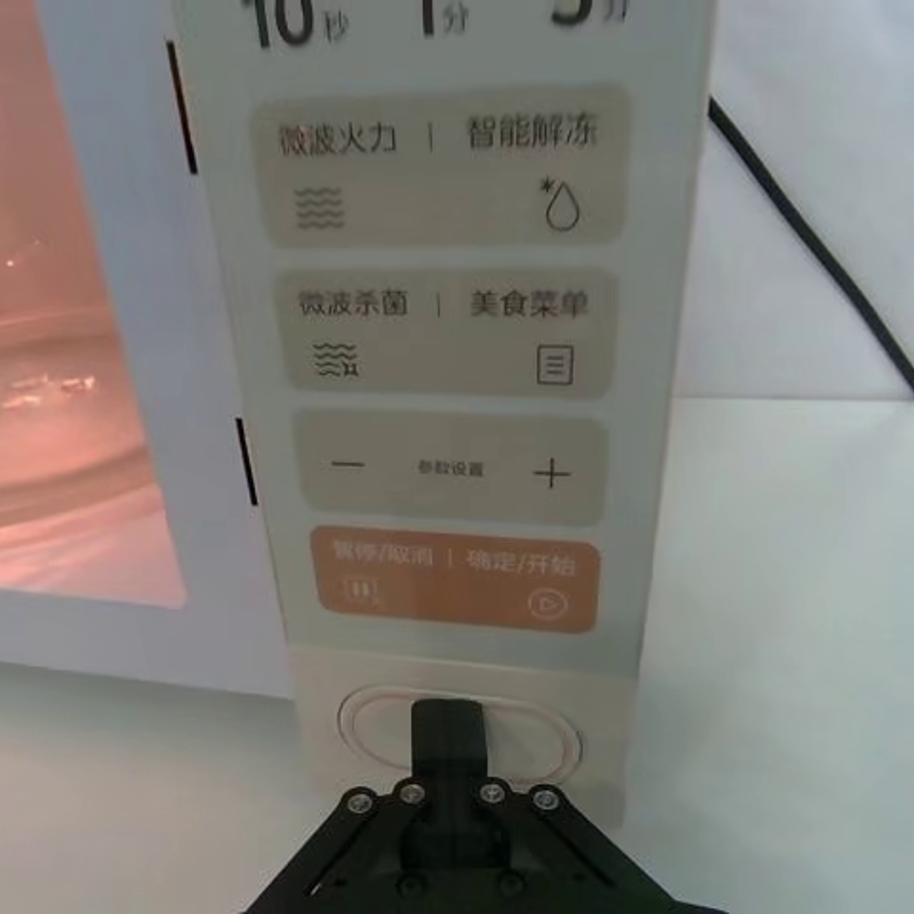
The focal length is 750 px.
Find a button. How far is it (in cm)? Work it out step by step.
Position in the image: (402, 465)
Opposite edges: (297, 458), (606, 473)
Apparent size = sqrt((606 - 297)**2 + (473 - 458)**2) = 309 px
Physical size ~ 5.8 cm
Distance from the camera = focal length * physical size / apparent size = 750 * 5.8 / 309 = 14.1 cm
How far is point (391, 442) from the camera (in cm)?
14.1
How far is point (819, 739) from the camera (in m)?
0.223
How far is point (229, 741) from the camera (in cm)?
23.4
